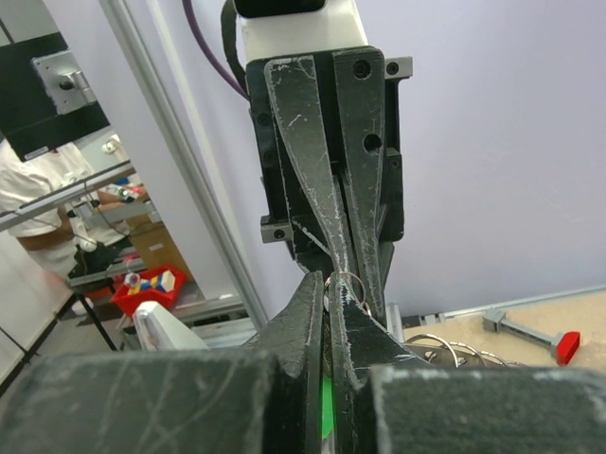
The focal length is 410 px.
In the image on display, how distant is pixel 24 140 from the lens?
95.6 centimetres

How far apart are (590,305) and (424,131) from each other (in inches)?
17.98

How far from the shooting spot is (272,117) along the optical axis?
195mm

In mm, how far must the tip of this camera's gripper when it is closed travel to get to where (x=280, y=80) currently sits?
98

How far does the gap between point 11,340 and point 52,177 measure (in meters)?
1.67

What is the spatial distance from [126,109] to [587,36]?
866 millimetres

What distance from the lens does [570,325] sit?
0.71 meters

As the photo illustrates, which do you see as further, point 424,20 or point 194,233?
point 194,233

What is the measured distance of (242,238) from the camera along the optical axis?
2.903 ft

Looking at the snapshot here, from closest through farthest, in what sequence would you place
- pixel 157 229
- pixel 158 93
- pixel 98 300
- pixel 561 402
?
pixel 561 402 → pixel 158 93 → pixel 157 229 → pixel 98 300

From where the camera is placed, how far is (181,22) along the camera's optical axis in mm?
713

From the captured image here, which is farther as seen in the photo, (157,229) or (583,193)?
(157,229)

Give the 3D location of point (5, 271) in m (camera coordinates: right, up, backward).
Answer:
(-1.880, -0.286, -2.703)

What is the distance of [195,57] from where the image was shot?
0.73m

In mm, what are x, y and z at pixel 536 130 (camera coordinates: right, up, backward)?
(401, 165, -679)

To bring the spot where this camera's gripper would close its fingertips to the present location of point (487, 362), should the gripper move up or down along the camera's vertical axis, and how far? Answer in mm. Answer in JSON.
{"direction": "down", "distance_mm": 213}

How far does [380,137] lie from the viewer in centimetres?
17.6

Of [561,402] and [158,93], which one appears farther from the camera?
[158,93]

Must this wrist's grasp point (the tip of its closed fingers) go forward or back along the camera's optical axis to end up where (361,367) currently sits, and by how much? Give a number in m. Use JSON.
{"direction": "back", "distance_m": 0.079}

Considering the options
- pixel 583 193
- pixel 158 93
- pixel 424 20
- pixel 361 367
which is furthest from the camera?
pixel 583 193

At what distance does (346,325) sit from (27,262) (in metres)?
3.37

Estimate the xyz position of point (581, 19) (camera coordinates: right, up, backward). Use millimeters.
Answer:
(421, 314, -591)

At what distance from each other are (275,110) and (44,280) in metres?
3.34

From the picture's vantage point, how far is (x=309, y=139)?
0.18 metres

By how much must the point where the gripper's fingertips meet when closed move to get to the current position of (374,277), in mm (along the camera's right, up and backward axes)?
(19, 9, -9)

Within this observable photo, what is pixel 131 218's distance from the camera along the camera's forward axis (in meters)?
1.17

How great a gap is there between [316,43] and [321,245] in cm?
9.3
